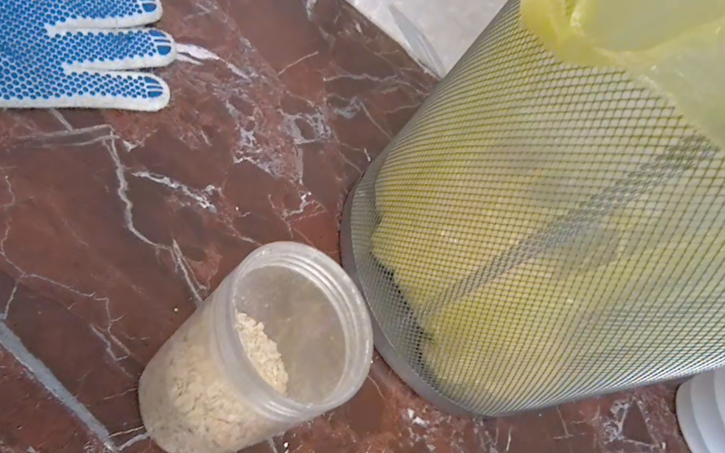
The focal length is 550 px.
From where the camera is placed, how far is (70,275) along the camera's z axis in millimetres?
278

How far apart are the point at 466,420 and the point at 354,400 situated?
0.099m

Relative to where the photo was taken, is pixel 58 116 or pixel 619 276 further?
pixel 58 116

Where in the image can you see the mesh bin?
[575, 227]

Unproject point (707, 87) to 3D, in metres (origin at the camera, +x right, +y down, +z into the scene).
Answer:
(0.105, -0.039, 0.190)

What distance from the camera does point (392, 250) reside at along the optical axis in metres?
0.362

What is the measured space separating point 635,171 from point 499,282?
0.280 feet

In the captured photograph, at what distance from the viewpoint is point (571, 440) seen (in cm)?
46.2

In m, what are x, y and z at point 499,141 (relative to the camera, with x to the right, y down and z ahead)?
(0.066, -0.038, 0.289)

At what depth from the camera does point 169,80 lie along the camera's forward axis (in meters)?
0.380

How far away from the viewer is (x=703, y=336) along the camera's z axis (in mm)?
270

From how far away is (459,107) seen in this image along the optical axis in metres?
0.320

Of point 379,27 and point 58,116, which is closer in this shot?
point 58,116

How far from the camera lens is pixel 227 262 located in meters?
0.341

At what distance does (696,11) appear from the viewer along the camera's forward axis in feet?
0.641

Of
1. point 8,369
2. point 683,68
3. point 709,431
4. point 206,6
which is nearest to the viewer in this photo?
point 683,68

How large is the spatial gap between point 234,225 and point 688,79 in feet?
0.831

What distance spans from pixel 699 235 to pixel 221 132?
0.285 metres
